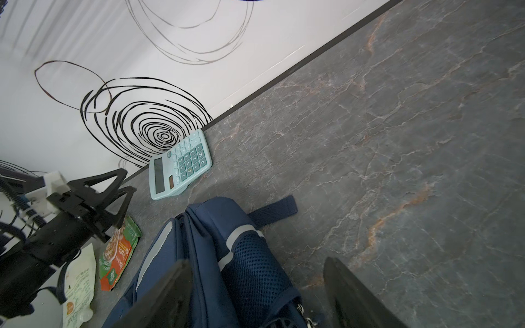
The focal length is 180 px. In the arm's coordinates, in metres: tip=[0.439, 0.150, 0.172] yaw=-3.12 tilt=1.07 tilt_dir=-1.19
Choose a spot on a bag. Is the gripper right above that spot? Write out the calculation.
Bag: pixel (245, 293)
Going straight down, the gripper lands at: (329, 266)
Offset right in the picture: about -0.067 m
Offset up in the picture: about -0.021 m
Picture right, in the arm's axes = (cos(yaw), sin(yaw)) = (cos(-3.12), sin(-3.12)) = (-1.000, -0.022)
Picture up, in the arm's axes = (-sin(yaw), cos(yaw)) = (0.022, -1.000)
Move = offset right * picture right + offset up * picture up = -0.067 * (-1.000, -0.022) + (-0.021) * (0.022, -1.000) = (0.067, 0.022) m
New position = tip + move = (0.439, 0.150) + (0.067, 0.022) = (0.506, 0.172) m
Length of the move = sqrt(0.067^2 + 0.022^2) = 0.071 m
Lined up (within 0.02 m)? 0.071 >= 0.02, so no
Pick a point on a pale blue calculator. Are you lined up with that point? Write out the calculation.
Pale blue calculator: pixel (177, 166)
Going straight down, the gripper lands at: (329, 266)
Offset right in the picture: about -0.287 m
Offset up in the picture: about 0.189 m
Picture right, in the arm's axes = (cos(yaw), sin(yaw)) = (cos(-3.12), sin(-3.12)) = (-1.000, -0.022)
Picture up, in the arm's axes = (-sin(yaw), cos(yaw)) = (0.022, -1.000)
Move = offset right * picture right + offset up * picture up = -0.287 * (-1.000, -0.022) + 0.189 * (0.022, -1.000) = (0.291, -0.183) m
New position = tip + move = (0.439, 0.150) + (0.291, -0.183) = (0.730, -0.033) m
Length of the move = sqrt(0.291^2 + (-0.183)^2) = 0.344 m
Lined up (within 0.02 m)? 0.344 >= 0.02, so no
